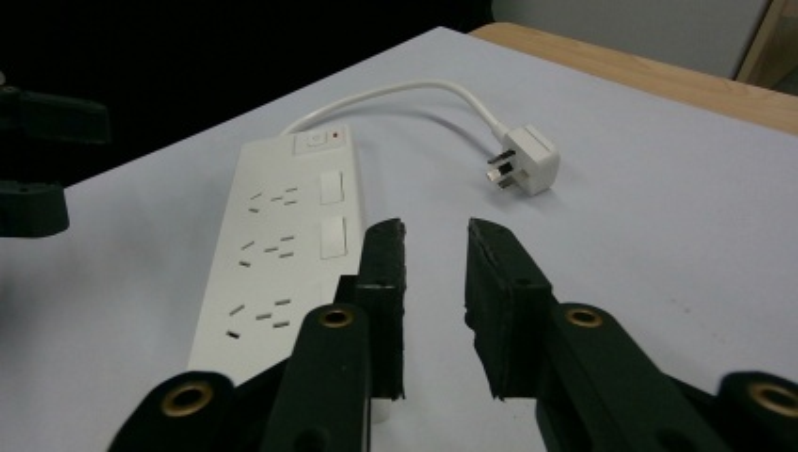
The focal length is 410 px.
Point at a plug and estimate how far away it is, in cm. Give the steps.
Position in the image: (524, 166)
Edge pixels: (512, 185), (541, 135)
Apparent span = sqrt((541 - 512)^2 + (185 - 135)^2) = 58 px
True span: about 3.6 cm
Depth = focal length * true span / apparent span = 410 * 3.6 / 58 = 25.4 cm
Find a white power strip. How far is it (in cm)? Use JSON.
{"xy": [288, 243], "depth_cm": 22.9}
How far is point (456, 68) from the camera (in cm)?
40.3
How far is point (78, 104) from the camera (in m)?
0.24
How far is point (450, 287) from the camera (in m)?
0.22
